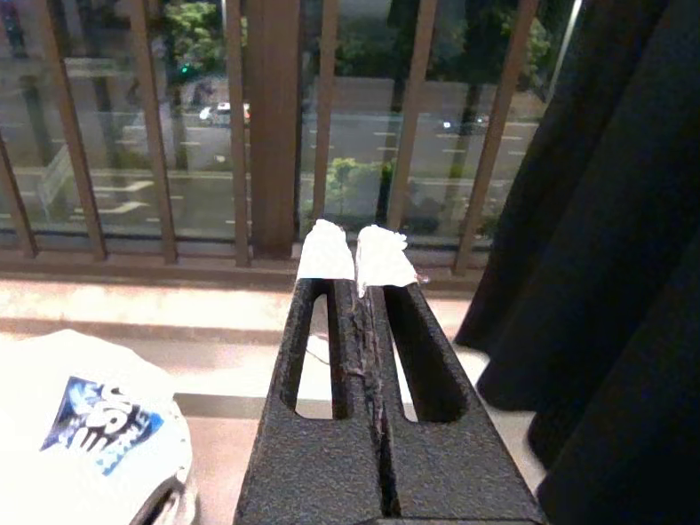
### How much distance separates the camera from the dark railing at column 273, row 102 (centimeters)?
About 85.0 centimeters

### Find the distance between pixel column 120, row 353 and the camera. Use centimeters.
About 82.1 centimeters

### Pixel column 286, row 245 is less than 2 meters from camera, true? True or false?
True

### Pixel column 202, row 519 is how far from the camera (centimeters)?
About 101.0 centimeters

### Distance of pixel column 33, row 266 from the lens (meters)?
About 0.997 meters

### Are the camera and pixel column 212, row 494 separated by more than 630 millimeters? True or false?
True

